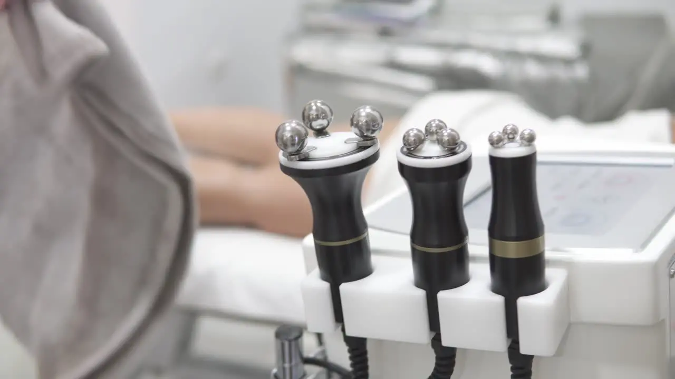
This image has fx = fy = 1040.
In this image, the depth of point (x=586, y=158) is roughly 1.141m.
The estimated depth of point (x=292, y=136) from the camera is 0.865m.
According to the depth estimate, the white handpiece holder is 0.884m from the camera.
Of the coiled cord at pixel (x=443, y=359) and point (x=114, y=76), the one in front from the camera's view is the coiled cord at pixel (x=443, y=359).
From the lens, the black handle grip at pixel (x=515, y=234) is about 0.853m away.
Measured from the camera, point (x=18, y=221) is 1.332m away.
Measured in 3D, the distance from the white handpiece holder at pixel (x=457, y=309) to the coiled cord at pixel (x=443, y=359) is 0.064m.
